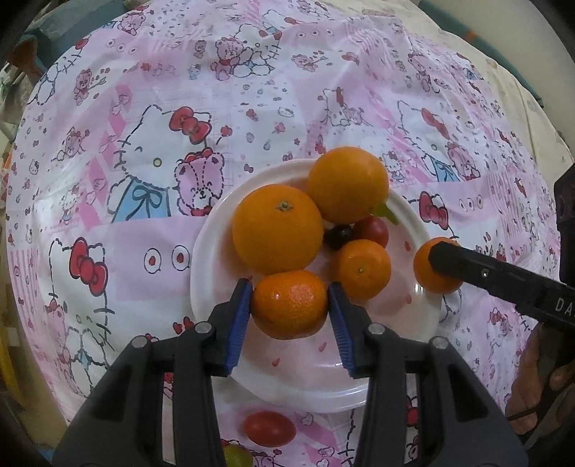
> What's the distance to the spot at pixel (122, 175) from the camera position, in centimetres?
14.8 centimetres
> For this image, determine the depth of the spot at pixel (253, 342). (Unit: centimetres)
13.8 centimetres
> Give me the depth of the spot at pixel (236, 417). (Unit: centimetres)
11.9 centimetres
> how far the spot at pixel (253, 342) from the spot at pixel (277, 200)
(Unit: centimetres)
9.7 centimetres
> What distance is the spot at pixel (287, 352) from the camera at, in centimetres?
14.2 centimetres
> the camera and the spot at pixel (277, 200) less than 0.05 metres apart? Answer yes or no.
No
